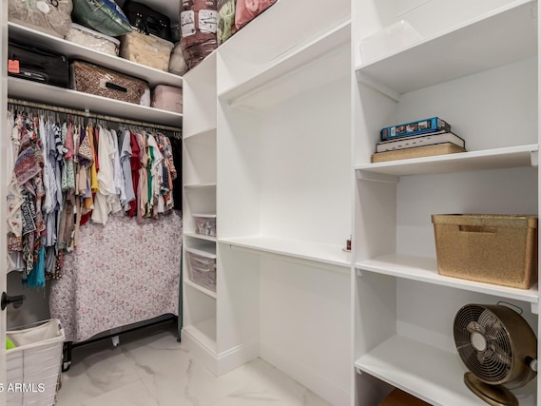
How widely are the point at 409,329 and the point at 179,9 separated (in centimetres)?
274

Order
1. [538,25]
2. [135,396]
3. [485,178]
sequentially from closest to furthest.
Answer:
[538,25] < [485,178] < [135,396]

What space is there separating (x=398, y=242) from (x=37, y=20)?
240 cm

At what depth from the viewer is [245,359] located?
2.12m

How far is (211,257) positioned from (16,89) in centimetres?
160

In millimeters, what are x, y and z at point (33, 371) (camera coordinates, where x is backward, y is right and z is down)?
(-1650, -1325, 945)

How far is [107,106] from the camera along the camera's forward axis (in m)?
2.12

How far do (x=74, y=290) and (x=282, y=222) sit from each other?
59.4 inches

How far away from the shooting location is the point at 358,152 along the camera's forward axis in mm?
1136

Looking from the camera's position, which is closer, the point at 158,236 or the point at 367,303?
the point at 367,303

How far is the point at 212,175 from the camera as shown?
96.1 inches

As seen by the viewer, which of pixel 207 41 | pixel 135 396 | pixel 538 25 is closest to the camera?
pixel 538 25

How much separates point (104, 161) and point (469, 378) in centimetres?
236

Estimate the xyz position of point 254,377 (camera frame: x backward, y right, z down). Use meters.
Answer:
(-1.95, -0.11, 1.19)

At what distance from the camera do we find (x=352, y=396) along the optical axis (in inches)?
44.1

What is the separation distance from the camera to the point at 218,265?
1.99 metres

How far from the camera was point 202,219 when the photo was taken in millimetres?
2297

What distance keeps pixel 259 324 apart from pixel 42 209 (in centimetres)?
167

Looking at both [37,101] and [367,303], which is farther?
[37,101]

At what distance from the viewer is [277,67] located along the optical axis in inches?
60.0

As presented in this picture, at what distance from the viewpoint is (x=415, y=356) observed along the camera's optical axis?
3.78 ft

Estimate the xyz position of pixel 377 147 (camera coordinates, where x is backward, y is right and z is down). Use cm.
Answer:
(-119, 46, -23)

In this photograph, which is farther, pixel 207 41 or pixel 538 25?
pixel 207 41
